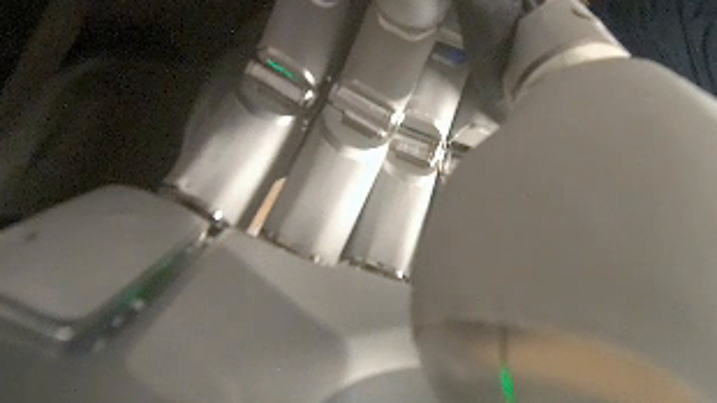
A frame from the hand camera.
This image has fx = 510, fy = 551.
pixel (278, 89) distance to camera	10.4 cm.
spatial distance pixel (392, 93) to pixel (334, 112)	1.3 cm.
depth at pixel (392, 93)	10.7 cm.
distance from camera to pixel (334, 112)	10.6 cm.
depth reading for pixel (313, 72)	10.7 cm.
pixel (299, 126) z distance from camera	10.7 cm.
